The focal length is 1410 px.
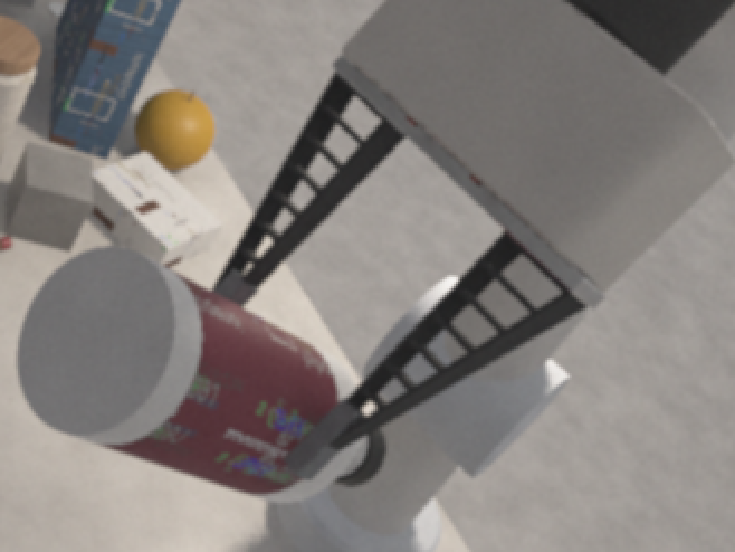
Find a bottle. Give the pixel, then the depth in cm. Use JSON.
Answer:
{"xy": [182, 378], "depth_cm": 42.2}

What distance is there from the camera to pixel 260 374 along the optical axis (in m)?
0.460

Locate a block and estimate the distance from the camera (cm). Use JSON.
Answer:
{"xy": [50, 197], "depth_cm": 103.3}

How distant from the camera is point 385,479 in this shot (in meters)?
0.934

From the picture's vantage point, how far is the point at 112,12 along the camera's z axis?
3.555 ft

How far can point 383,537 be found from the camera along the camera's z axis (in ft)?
3.167

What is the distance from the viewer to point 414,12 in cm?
49.2

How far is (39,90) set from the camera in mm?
1204

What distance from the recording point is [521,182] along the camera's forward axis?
1.493ft
